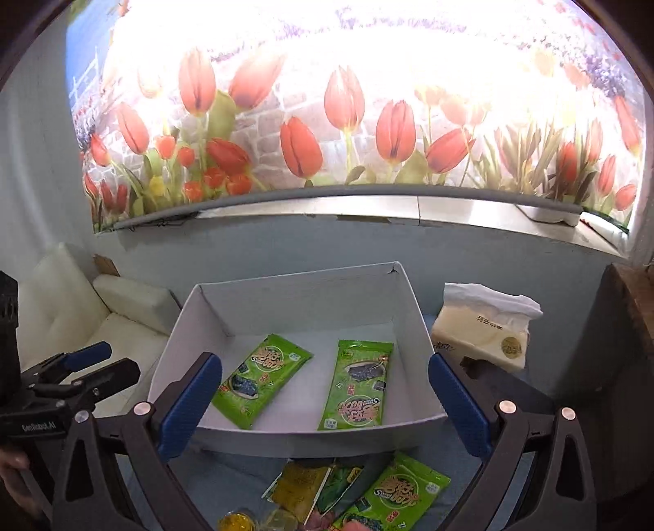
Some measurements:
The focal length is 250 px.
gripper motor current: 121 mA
[request] Depth estimate for the tulip-print blind at pixel (x=348, y=135), please. Roughly is fine.
[reply] about 319mm
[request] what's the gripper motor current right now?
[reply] the gripper motor current is 121 mA.
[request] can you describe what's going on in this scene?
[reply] an open white box with two green snack packets inside sits on a surface, with more packets in front of it and a pack of tissues to its right. black gripper arms with blue pads reach in from both sides. behind it all there's a cream seat, a grey wall and a bright window covered with a floral print.
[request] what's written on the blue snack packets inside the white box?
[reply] those packets are green, not blue
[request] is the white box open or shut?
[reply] open
[request] How far are the tissue pack at pixel (x=482, y=327) and the point at pixel (x=301, y=486) from each other? Roughly is fine.
[reply] about 265mm
[request] Depth-wise, which is further back, the tissue pack at pixel (x=482, y=327) or the point at pixel (x=301, y=486)?
[reply] the tissue pack
[request] Along the viewing direction, how far away is the white cardboard box at pixel (x=286, y=298)? Roughly is fine.
[reply] about 345mm
